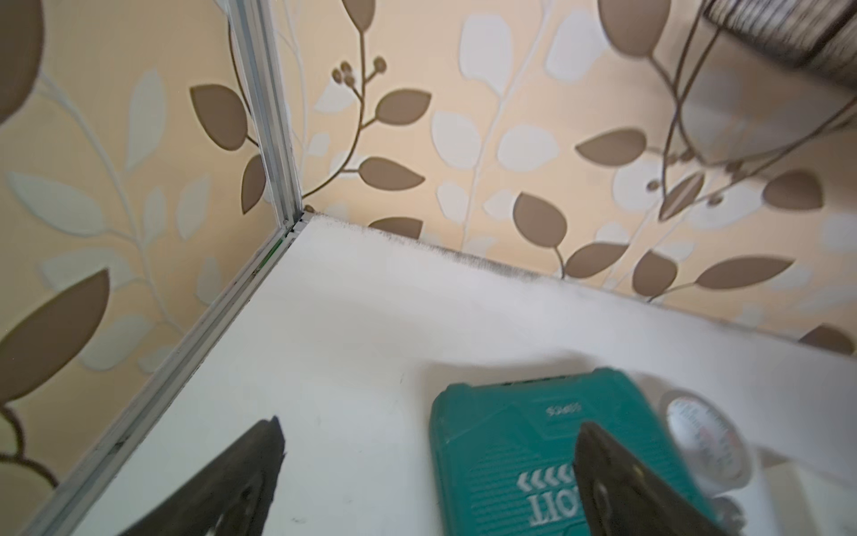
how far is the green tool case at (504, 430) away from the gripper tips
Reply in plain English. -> About 22.9 centimeters straight-line.
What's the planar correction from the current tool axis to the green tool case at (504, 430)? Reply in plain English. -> Go 7.4 centimeters to the right and 17.4 centimeters down.
